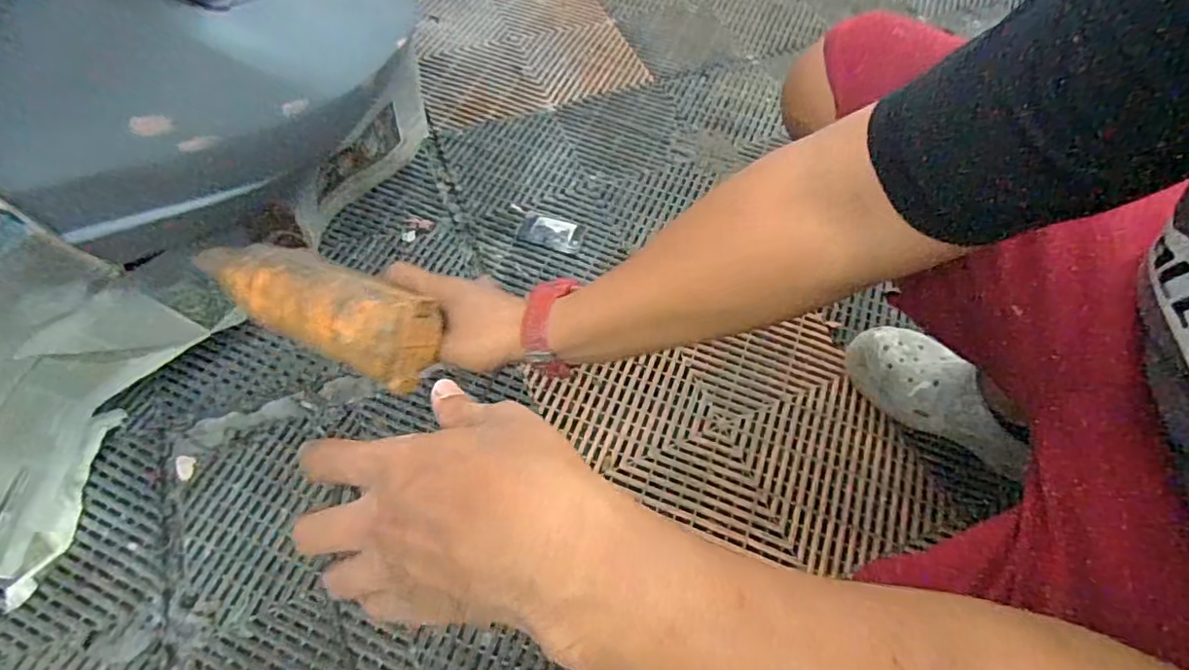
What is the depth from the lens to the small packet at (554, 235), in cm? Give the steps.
Edge pixels: (521, 223), (581, 241)
Physical size parallel to the image plane ≈ 9.2 cm
Size in the image = √((581 - 521)² + (241 - 223)²) = 63 px
Focal length ≈ 570 px
Distance = focal length · physical size / size in the image = 570 · 9.2 / 63 = 83.2 cm
